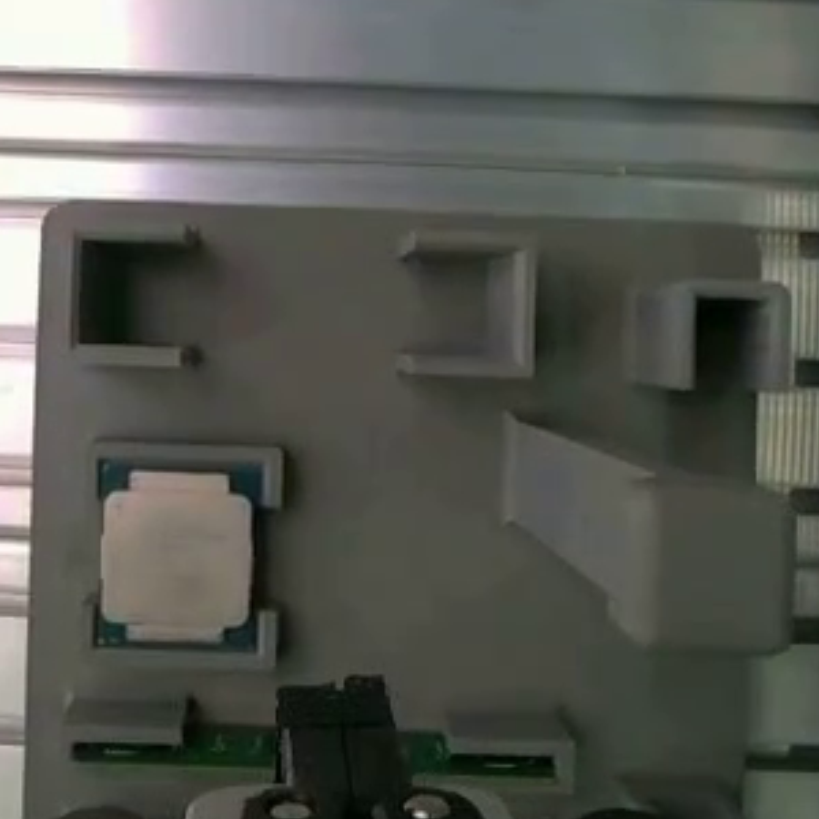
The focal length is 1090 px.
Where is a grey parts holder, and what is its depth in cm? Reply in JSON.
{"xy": [642, 528], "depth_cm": 19.0}
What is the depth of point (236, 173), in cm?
33.5
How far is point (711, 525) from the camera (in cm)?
18.7
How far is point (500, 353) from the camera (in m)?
0.303
